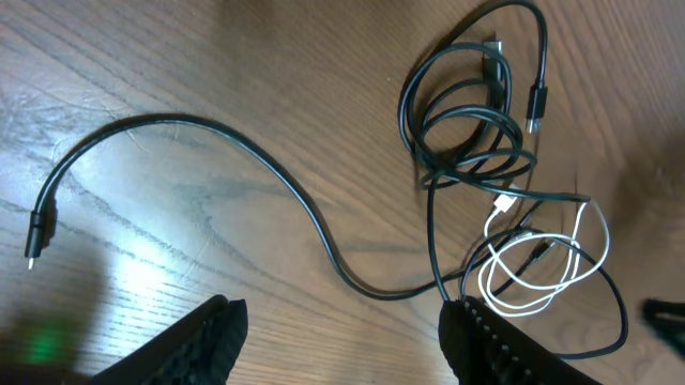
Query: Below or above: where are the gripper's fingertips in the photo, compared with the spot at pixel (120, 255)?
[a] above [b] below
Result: [b]
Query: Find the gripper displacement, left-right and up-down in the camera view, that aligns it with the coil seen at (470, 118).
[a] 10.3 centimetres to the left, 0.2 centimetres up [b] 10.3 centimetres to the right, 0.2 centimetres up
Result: [b]
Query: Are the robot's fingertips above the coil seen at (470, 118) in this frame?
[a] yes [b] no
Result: [b]
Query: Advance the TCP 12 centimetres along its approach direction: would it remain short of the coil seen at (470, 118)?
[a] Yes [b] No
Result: [a]
